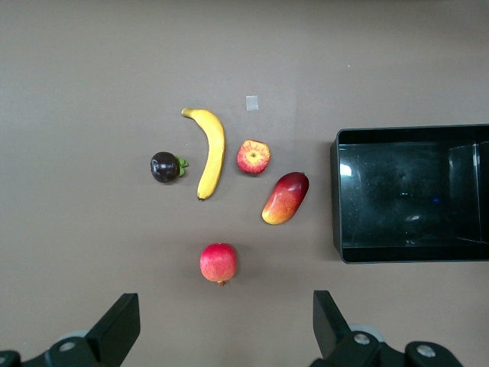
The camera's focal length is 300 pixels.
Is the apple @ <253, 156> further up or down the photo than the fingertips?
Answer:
In the photo, the apple @ <253, 156> appears further up.
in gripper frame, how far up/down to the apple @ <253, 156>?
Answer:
You'd move 8.5cm up.
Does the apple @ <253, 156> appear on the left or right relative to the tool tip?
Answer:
Right for the apple @ <253, 156>.
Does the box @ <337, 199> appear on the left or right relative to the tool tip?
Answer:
Right for the box @ <337, 199>.
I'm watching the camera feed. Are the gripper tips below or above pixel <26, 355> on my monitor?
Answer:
In the image, the gripper tips are above pixel <26, 355>.
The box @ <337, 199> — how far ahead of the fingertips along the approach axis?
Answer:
40.1cm more.
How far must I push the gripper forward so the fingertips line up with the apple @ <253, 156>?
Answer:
I'd say 41.2cm.
